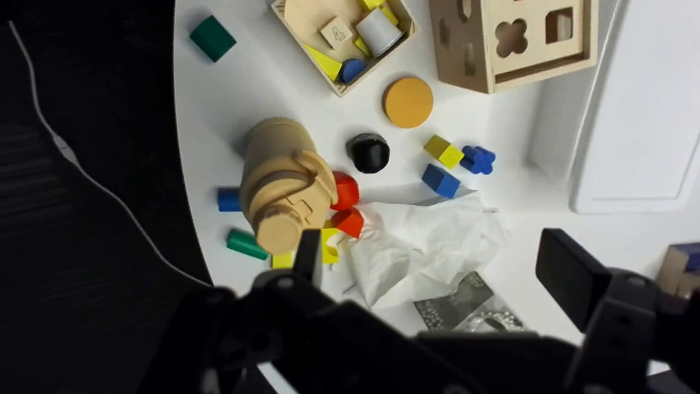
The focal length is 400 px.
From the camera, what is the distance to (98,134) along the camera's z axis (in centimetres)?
127.9

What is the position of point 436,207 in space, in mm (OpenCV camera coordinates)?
(127, 14, 608)

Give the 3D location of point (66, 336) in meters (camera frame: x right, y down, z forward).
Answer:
(-1.098, 0.532, 1.539)

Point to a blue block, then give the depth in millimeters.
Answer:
(440, 180), 584 millimeters

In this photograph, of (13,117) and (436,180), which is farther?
(13,117)

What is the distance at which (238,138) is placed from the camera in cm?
56.1

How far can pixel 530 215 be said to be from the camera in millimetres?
711

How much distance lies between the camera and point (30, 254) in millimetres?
1391

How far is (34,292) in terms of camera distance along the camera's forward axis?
1443 mm

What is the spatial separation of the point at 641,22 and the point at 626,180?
21.1 cm

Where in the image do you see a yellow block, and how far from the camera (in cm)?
[444,151], 56.6 cm

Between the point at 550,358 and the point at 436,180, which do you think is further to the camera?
the point at 436,180

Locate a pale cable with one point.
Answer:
(67, 151)

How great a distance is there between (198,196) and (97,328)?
1.341m

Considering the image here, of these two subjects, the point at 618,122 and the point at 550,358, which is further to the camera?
the point at 618,122

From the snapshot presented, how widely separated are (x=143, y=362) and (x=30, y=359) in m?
0.391

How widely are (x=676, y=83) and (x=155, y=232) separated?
149.1cm

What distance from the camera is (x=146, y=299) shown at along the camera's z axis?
1.553 metres

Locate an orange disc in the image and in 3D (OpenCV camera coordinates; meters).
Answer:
[408,102], at (0.079, -0.136, 0.573)

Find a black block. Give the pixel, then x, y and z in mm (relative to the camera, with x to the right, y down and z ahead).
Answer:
[369,153], at (24, -62, 558)

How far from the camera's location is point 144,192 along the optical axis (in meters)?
1.384

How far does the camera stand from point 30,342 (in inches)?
59.58
